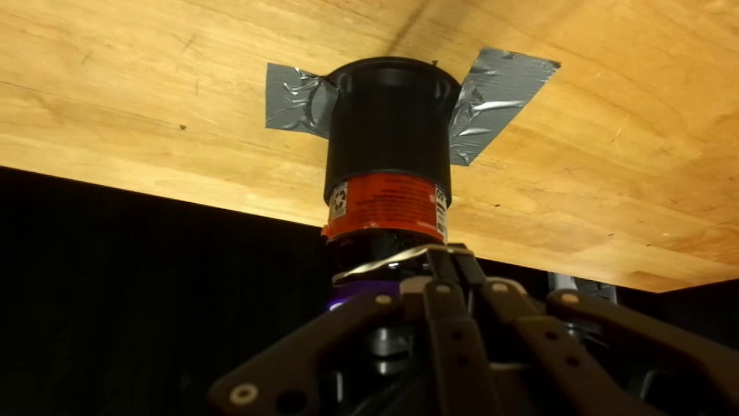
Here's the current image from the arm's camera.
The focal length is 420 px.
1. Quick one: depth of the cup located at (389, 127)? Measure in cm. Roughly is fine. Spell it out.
twenty-four centimetres
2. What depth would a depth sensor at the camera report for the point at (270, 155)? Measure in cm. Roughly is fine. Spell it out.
thirty-six centimetres
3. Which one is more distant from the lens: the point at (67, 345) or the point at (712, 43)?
the point at (67, 345)
